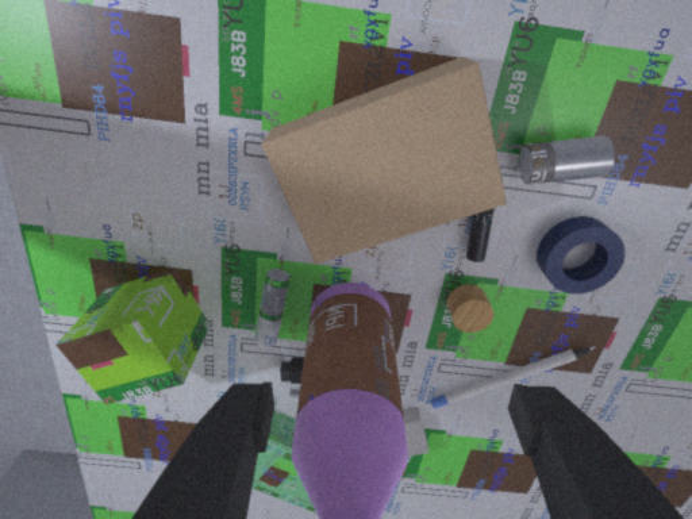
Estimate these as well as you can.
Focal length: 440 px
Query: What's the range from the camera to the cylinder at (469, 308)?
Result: 33.5 cm.
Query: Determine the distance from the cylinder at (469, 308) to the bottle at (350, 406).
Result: 13.8 cm.
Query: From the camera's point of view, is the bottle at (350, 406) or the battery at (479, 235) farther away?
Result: The battery.
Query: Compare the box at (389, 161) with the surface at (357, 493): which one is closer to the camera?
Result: The surface at (357, 493).
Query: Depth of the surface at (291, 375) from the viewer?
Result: 37.6 cm.
